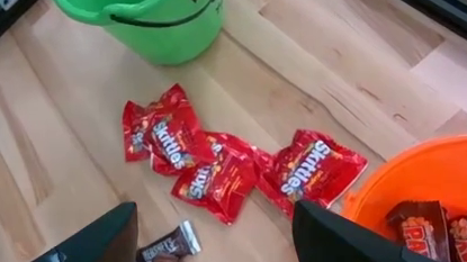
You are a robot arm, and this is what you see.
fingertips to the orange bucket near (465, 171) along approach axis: 11.3 centimeters
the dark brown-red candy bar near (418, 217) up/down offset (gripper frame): 7.6 centimeters down
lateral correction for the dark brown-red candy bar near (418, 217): 15.3 centimeters right
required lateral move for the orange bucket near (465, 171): Right
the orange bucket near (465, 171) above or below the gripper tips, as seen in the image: Above
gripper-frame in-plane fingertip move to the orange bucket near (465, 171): 16.1 centimeters right / 3.2 centimeters down
